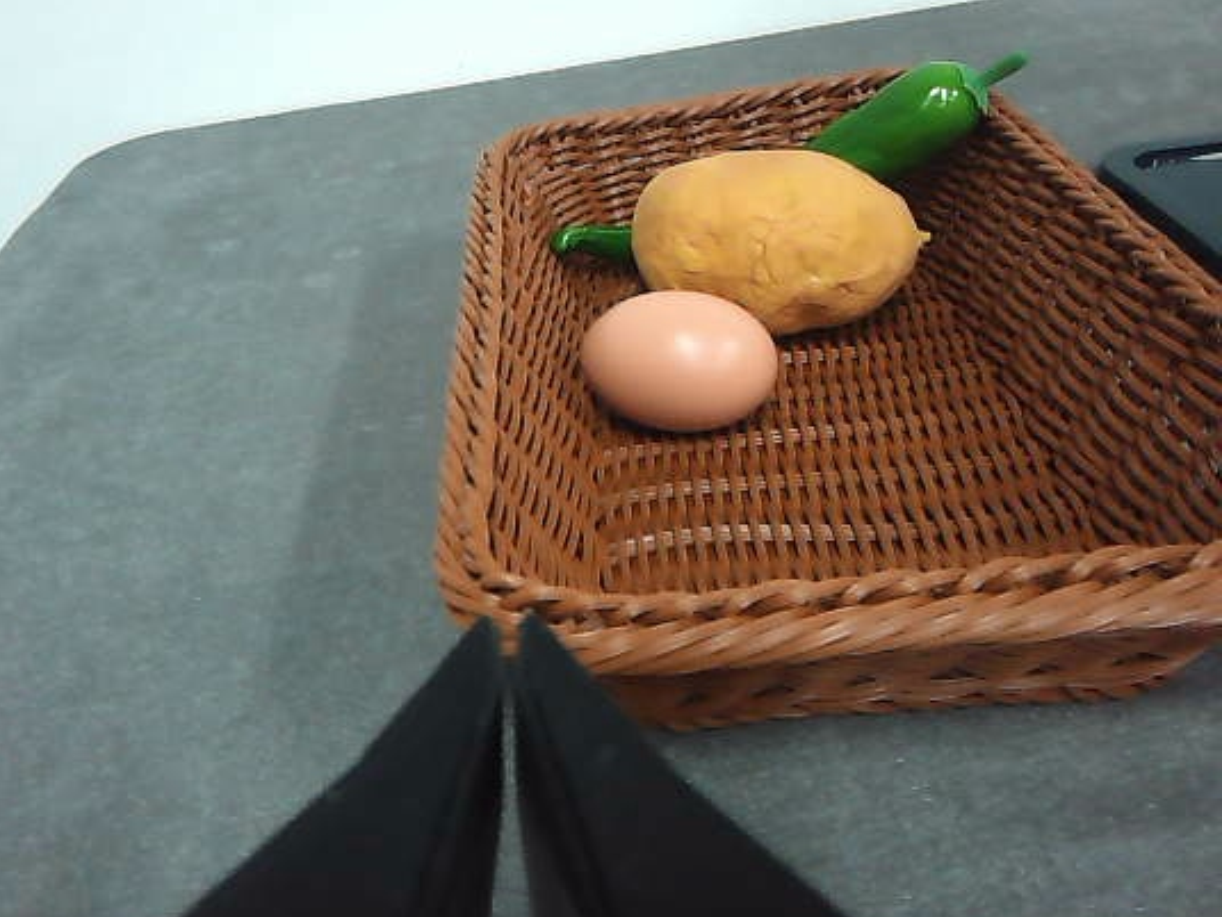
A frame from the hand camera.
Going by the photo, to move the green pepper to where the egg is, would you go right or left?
left
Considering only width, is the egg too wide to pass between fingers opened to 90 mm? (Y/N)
N
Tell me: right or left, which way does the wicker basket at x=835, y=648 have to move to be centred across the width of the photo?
left
